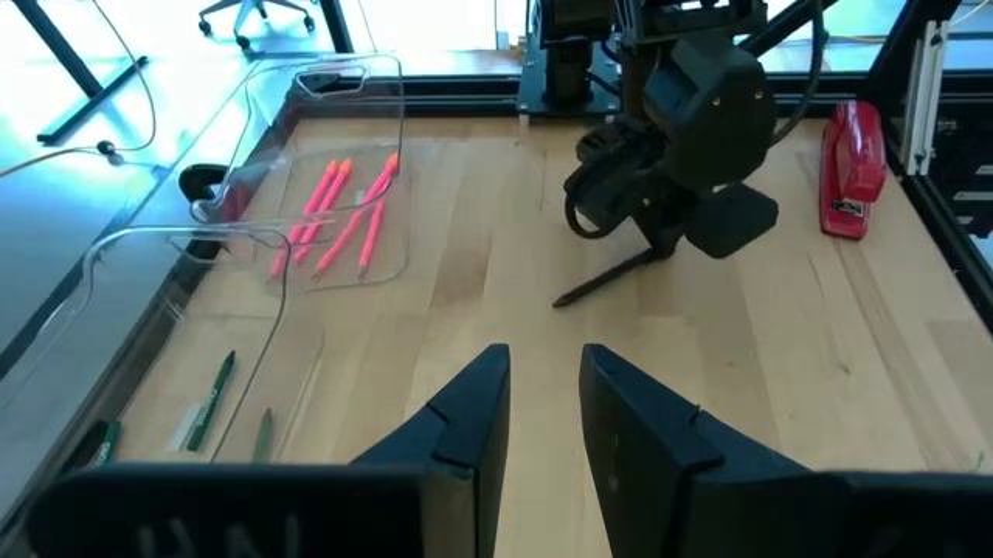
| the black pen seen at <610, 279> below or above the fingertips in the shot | Above |
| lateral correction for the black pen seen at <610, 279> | Right |
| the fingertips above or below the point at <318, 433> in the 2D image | Above |
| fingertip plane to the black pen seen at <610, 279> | 34 cm |
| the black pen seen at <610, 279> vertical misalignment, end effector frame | 10 cm down |
